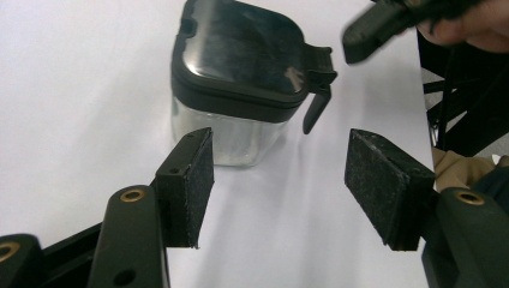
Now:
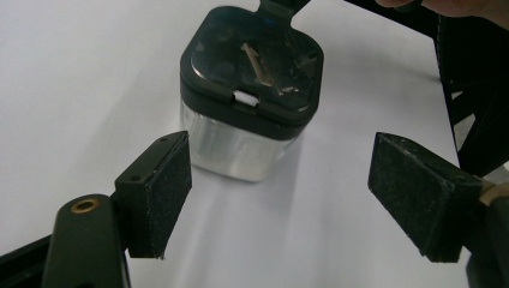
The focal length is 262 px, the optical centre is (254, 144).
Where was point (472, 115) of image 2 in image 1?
[464, 111]
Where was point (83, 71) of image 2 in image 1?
[78, 28]
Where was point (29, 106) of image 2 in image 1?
[26, 53]
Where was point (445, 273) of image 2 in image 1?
hidden
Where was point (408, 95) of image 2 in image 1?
[387, 69]
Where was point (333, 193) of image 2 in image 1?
[307, 147]
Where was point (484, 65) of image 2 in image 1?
[477, 63]
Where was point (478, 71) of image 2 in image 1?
[471, 69]
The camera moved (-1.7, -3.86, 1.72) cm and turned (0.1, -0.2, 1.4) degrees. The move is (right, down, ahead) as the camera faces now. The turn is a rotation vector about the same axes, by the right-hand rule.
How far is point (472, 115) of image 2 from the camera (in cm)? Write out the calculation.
Same point in image 1: (464, 111)
Lens distortion: small
Corrected for the turn = (464, 111) rotated by (-0.1, 0.2, -1.4) degrees = (465, 106)
Shift in y = 106 − 115 = -9 px, too small to triangulate
Depth by eye ≈ 125.9 cm
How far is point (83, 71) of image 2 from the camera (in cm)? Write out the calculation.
Same point in image 1: (78, 28)
Lens distortion: small
Corrected for the turn = (78, 28) rotated by (-0.1, 0.2, -1.4) degrees = (77, 33)
Shift in y = 33 − 71 = -38 px
Pixels from centre = 33 − 144 = -111 px
Depth = (focal length × move down − pixels from centre × move ahead) ÷ shift = (262 × (-3.86) − (-111) × 1.72) ÷ (-38) = (-1011.32 − (-190.92)) ÷ (-38) = -820.4 ÷ (-38) = 21.6 cm
